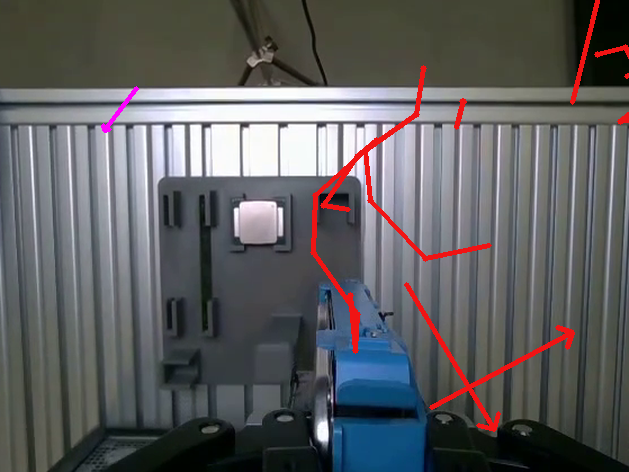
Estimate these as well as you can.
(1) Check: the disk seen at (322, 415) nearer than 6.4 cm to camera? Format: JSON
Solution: {"answer": false}
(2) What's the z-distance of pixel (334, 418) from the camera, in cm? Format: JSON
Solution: {"answer_cm": 11}
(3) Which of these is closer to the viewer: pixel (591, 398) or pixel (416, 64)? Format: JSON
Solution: {"answer": "pixel (591, 398)"}
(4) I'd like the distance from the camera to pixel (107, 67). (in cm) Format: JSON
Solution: {"answer_cm": 127}
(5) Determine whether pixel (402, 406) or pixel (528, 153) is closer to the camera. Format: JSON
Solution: {"answer": "pixel (402, 406)"}
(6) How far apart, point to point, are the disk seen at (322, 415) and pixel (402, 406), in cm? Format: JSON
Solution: {"answer_cm": 2}
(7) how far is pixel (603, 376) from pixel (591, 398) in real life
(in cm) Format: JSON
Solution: {"answer_cm": 3}
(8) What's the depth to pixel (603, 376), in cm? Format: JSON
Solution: {"answer_cm": 46}
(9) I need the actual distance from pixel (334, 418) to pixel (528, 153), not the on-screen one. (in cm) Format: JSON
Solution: {"answer_cm": 43}
